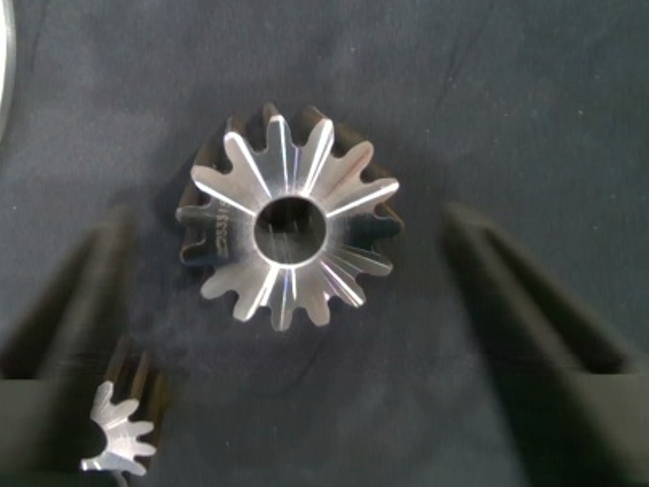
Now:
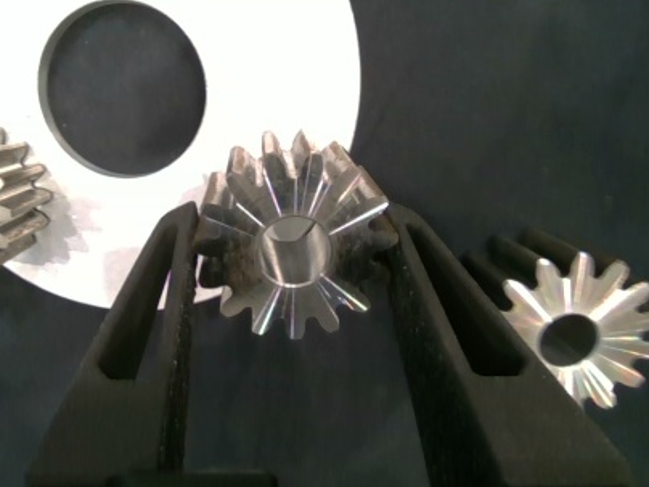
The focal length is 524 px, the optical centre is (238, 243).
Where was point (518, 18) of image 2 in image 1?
out of view
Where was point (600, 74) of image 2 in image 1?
out of view
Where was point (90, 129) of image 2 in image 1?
out of view
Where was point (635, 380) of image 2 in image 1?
[384, 263]
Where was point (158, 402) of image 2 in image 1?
on the gripper
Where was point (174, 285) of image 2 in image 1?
on the gripper
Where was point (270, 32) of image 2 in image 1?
out of view
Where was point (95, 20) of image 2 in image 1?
out of view
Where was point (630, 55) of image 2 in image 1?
out of view
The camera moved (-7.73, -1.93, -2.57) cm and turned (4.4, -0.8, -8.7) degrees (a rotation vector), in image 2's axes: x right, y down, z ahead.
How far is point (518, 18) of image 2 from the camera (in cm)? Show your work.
In image 1: out of view, so can't triangulate
Estimated depth ≈ 14.7 cm
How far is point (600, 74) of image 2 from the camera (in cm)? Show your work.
In image 1: out of view, so can't triangulate
Estimated depth ≈ 14.9 cm
